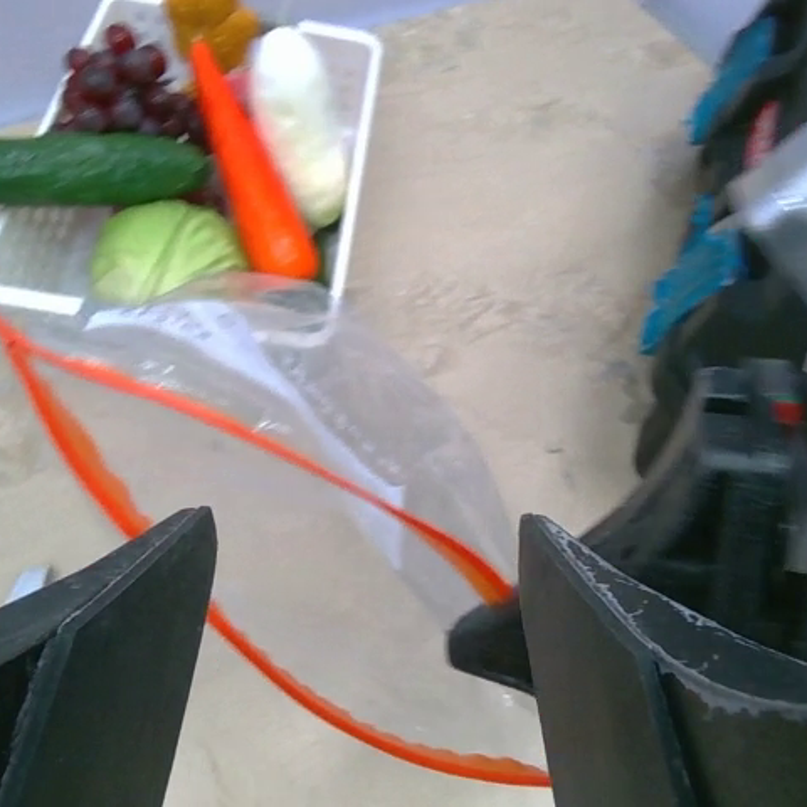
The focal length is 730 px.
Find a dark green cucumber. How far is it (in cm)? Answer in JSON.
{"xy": [63, 168], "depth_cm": 41.6}
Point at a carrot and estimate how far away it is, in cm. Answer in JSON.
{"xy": [274, 236], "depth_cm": 45.8}
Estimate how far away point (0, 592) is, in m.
0.41
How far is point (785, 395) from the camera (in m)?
0.17
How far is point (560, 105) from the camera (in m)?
0.69
